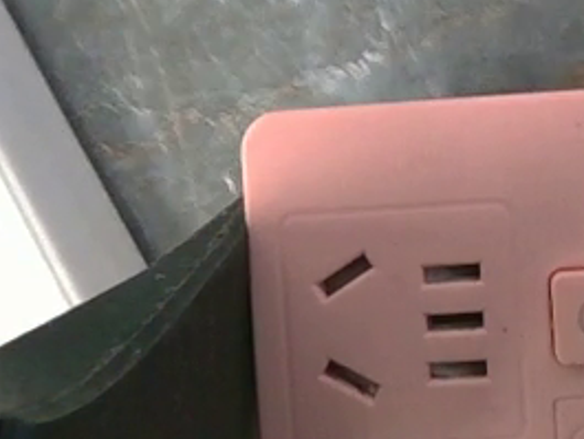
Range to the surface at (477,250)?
The camera is 12.4 centimeters from the surface at (477,250).
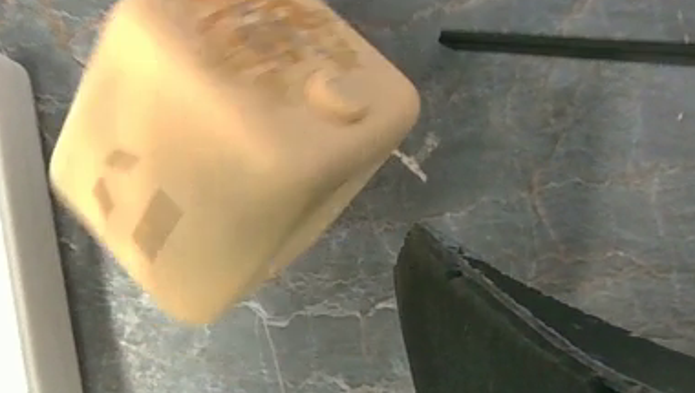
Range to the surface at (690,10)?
The camera is 21.0 centimeters from the surface at (690,10).
